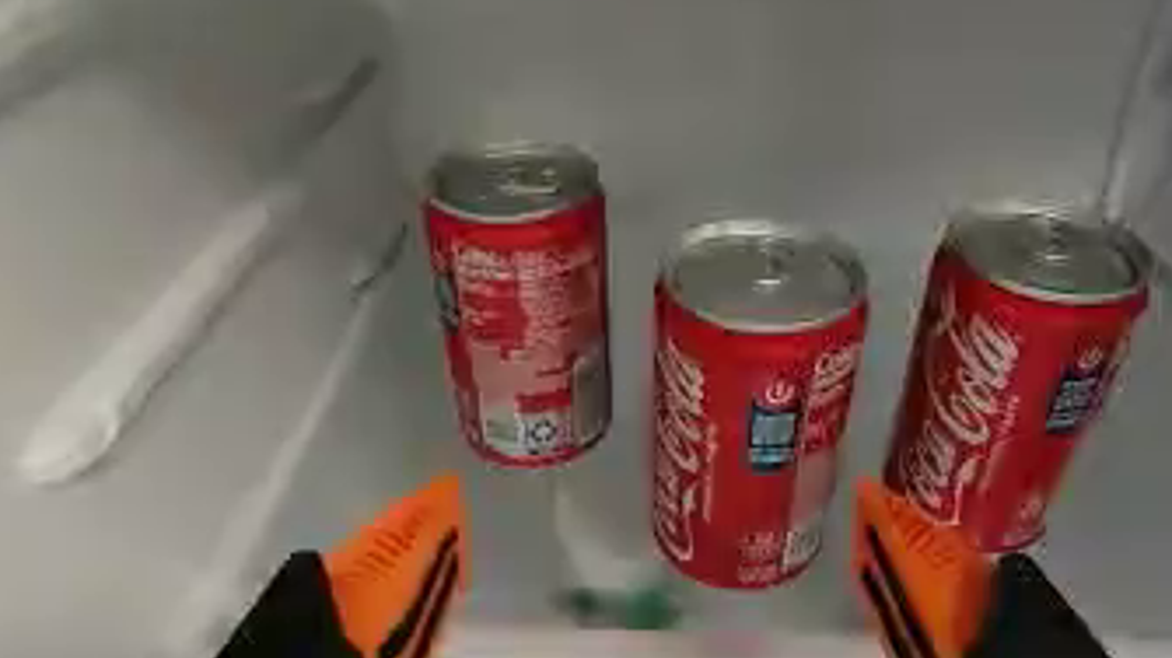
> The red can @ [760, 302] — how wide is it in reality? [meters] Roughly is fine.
0.05 meters
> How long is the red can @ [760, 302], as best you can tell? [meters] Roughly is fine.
0.11 meters
